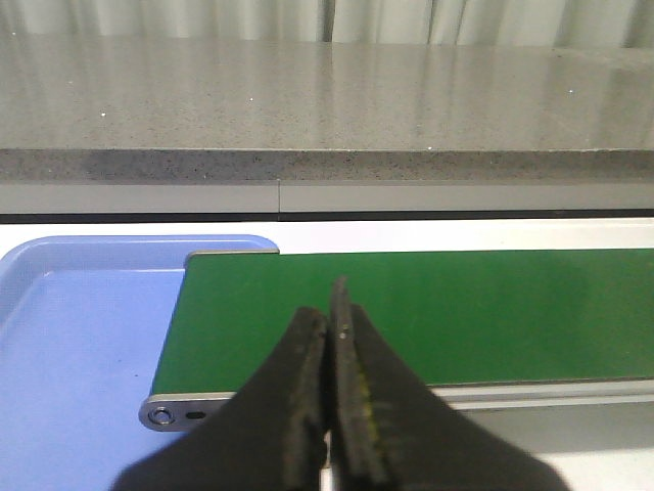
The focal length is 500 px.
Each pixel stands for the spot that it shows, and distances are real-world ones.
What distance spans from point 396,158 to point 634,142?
302 millimetres

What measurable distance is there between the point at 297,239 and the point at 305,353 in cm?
48.8

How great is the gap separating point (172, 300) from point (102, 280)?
78 millimetres

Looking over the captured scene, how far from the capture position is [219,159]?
22.01 inches

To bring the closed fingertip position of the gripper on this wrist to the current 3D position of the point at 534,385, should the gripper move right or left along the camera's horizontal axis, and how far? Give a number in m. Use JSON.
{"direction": "right", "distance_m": 0.132}

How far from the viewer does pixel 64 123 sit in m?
0.600

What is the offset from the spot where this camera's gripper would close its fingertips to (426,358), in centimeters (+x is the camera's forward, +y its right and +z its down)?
(21.8, 6.6, 5.5)

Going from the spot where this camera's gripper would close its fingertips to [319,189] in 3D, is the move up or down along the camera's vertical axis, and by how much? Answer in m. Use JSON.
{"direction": "up", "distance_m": 0.075}

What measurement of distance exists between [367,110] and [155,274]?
1.164 ft

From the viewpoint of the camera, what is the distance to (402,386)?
0.252 feet

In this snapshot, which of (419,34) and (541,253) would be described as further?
(419,34)

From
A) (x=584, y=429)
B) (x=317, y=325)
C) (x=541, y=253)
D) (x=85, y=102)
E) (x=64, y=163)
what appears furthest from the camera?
(x=85, y=102)

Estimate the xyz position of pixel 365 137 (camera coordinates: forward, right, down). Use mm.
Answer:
(598, 45, -104)

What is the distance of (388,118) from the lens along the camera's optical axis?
2.178ft

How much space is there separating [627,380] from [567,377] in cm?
4.0

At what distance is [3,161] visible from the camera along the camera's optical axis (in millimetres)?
539

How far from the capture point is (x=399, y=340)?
34.7 centimetres

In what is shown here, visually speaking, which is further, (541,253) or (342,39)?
(342,39)

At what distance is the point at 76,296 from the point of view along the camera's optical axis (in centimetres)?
47.0

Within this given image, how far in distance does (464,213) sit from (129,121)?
427mm

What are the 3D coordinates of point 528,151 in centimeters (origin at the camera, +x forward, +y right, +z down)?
(58.5, 23.2, -8.5)

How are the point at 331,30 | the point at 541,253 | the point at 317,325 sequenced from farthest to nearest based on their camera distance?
1. the point at 331,30
2. the point at 541,253
3. the point at 317,325

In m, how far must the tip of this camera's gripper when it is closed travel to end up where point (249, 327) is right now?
0.246

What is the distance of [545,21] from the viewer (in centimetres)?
114.6

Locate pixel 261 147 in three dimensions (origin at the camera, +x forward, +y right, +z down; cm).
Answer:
(56.0, -7.4, -8.6)

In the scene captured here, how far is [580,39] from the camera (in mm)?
1176

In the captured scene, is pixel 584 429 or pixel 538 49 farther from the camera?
pixel 538 49
